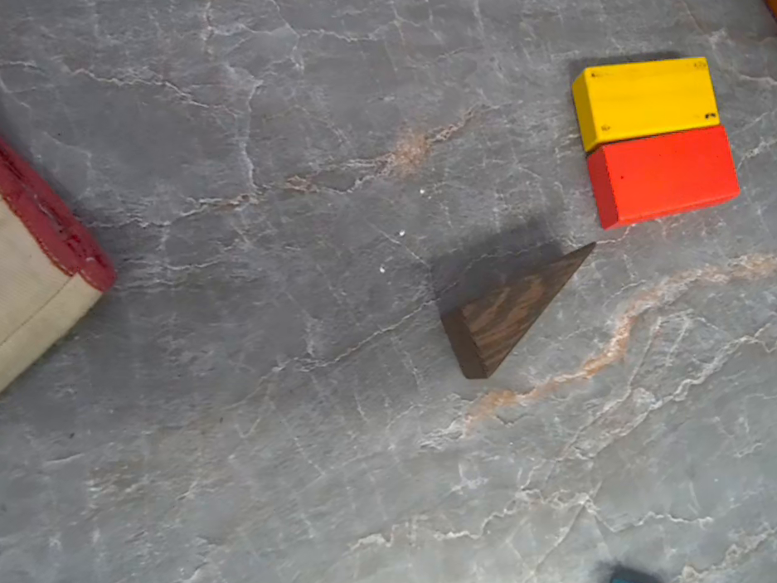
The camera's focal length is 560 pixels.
The actual length of the red block at pixel 673,172 is close to 0.062 m.
In reality, the yellow block at pixel 634,99 is 0.029 m wide.
